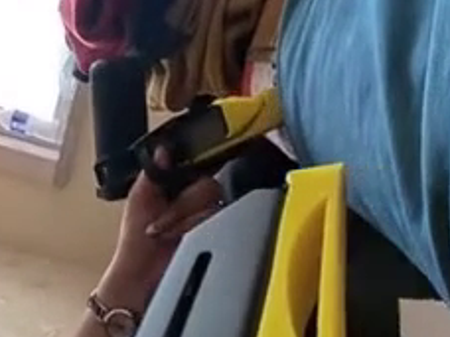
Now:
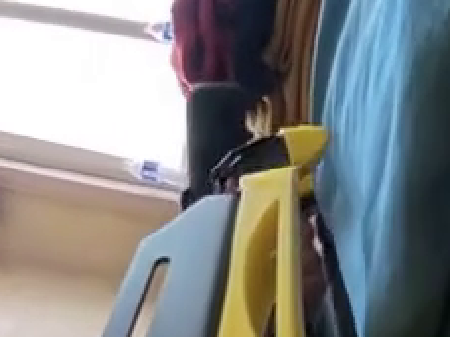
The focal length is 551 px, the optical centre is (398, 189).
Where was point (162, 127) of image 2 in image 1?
[36, 75]
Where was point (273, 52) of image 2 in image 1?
[178, 11]
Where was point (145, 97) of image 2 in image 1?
[22, 41]
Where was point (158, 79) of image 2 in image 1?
[40, 24]
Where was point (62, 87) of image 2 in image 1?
out of view
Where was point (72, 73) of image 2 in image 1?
out of view
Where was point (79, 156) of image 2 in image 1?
out of view
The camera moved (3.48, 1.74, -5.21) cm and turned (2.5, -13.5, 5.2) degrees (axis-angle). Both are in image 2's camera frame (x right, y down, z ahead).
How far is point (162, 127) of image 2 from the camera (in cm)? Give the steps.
In image 1: (36, 75)
Lens distortion: too large to triangulate
Estimated depth ~ 177.3 cm
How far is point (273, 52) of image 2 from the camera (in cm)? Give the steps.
In image 1: (178, 11)
Lens distortion: too large to triangulate
Estimated depth ~ 62.7 cm
